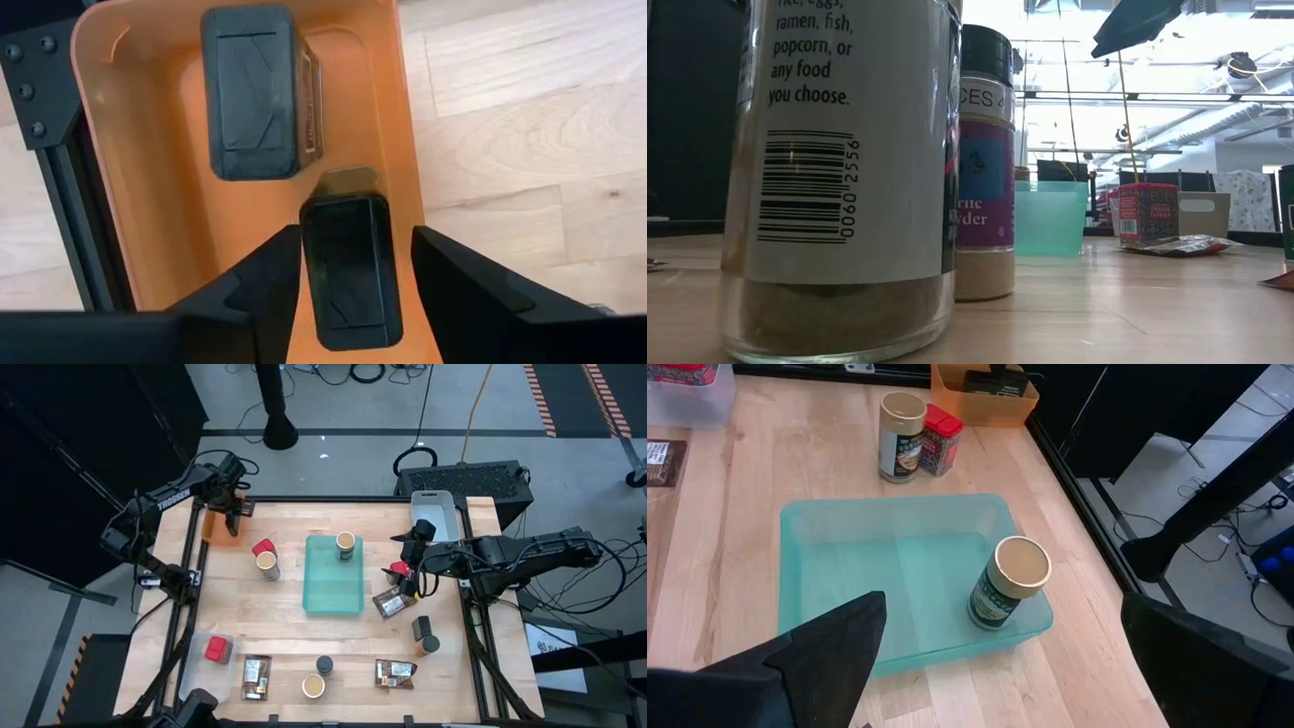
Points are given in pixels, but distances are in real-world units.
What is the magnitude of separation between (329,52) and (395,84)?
0.128ft

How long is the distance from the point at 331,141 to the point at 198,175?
3.12 inches

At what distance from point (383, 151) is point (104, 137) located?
0.431 ft

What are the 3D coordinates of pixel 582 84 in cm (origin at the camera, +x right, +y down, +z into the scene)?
(13.1, -4.9, 17.5)

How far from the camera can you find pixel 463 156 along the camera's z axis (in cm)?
18.7

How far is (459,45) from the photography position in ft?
0.585

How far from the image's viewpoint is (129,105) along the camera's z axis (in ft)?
0.515

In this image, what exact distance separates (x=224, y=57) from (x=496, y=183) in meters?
0.151

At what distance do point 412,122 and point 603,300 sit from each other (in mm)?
146

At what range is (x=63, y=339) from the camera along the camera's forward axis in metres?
0.035

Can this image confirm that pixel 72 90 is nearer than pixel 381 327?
No

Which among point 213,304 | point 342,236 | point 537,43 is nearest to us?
point 213,304

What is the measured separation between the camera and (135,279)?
0.482 ft

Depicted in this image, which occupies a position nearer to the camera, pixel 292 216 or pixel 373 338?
pixel 373 338

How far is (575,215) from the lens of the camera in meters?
0.186

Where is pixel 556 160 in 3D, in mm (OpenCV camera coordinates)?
(122, -12, 183)

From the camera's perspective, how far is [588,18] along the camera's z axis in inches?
6.70

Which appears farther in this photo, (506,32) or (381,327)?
(506,32)

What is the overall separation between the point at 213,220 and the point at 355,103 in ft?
0.345

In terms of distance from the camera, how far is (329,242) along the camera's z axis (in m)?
0.115

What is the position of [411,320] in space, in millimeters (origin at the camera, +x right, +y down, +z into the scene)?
(51, 82, 204)

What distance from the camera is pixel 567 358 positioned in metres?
0.047

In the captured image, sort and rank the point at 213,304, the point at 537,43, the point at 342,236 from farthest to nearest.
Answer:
the point at 537,43 → the point at 342,236 → the point at 213,304
